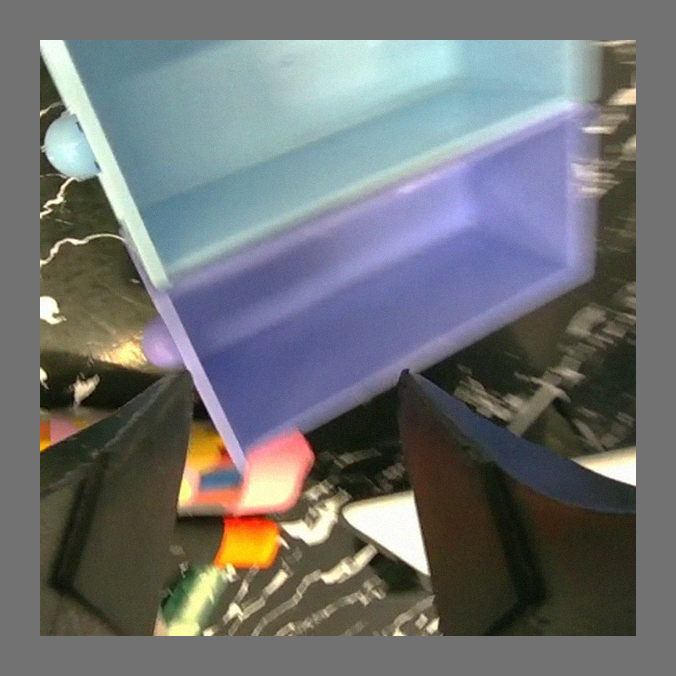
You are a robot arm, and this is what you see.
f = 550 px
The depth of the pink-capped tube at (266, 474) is 0.247 m.
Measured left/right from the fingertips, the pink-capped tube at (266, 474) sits 0.013 m left.
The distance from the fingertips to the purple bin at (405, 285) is 0.124 m.
